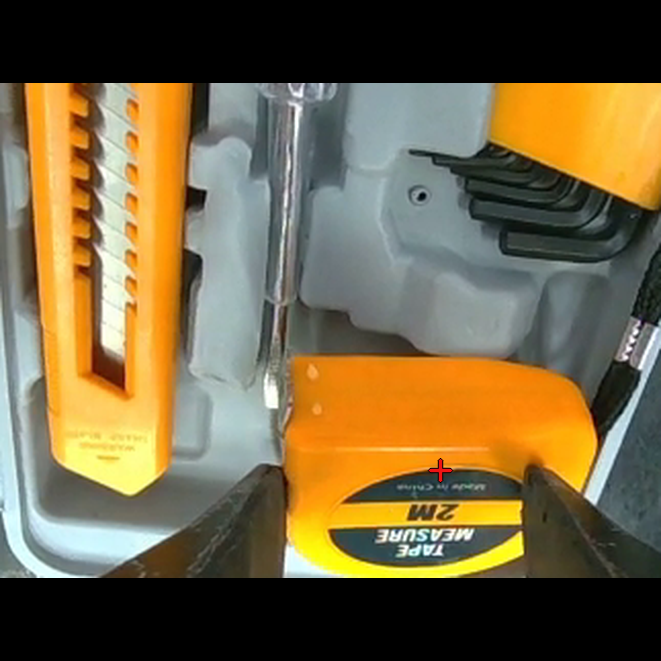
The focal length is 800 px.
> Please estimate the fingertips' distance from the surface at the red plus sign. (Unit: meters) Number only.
0.008
